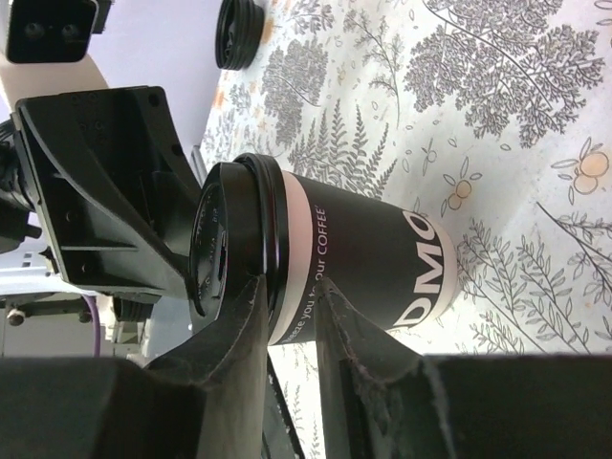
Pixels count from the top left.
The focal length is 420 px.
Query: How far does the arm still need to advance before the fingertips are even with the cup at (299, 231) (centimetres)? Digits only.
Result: 1.6
